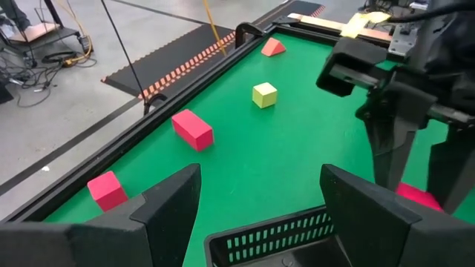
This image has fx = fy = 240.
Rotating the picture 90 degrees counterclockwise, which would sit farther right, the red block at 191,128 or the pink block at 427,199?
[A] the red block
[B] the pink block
[B] the pink block
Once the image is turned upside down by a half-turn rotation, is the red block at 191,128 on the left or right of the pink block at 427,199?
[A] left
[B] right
[B] right
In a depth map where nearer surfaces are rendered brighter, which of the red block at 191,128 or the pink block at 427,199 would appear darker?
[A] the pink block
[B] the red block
[B] the red block
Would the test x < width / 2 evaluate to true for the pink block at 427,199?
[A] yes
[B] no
[B] no
